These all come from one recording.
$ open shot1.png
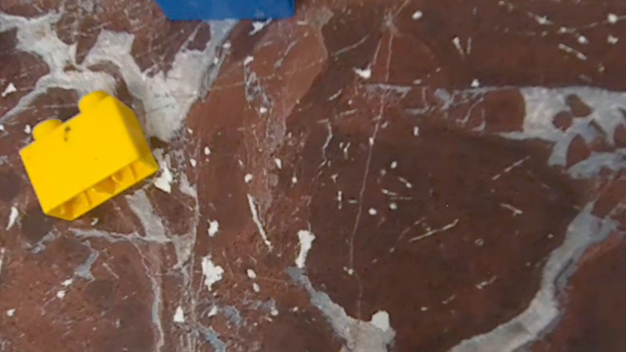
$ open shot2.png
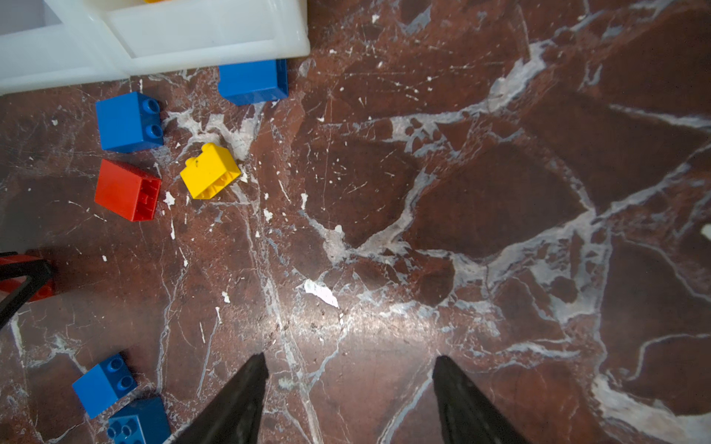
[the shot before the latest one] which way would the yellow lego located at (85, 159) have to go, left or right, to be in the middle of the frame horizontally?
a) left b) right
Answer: b
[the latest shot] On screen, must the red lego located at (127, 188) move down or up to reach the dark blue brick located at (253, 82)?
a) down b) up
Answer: b
